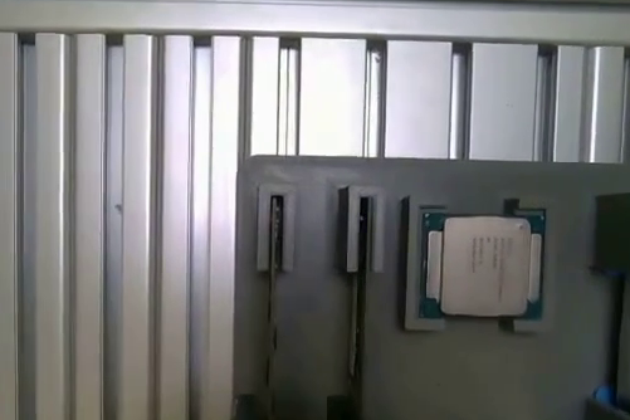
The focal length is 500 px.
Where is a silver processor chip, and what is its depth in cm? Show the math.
Pixel: (487, 249)
Endpoints: (485, 216), (485, 316)
Size in the image = 316 - 216 = 100 px
True size ~ 4.2 cm
Distance = focal length * true size / size in the image = 500 * 4.2 / 100 = 21.0 cm
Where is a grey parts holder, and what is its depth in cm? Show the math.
Pixel: (473, 384)
Endpoints: (236, 321), (611, 335)
Size in the image = sqrt((611 - 236)**2 + (335 - 321)**2) = 375 px
True size ~ 17.2 cm
Distance = focal length * true size / size in the image = 500 * 17.2 / 375 = 22.9 cm
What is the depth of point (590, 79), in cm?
22.9
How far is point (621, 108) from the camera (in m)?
0.229
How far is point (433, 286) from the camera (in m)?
0.210
